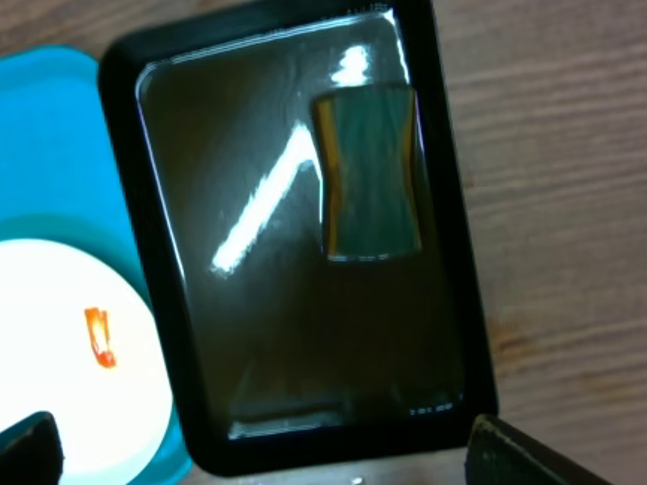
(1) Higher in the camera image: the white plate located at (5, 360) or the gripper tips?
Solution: In the camera image, the white plate located at (5, 360) appears higher than the gripper tips.
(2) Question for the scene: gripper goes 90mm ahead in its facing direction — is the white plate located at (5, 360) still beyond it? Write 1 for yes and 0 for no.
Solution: 1
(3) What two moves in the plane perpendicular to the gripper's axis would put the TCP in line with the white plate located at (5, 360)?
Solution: Go 186mm to the left and 137mm down.
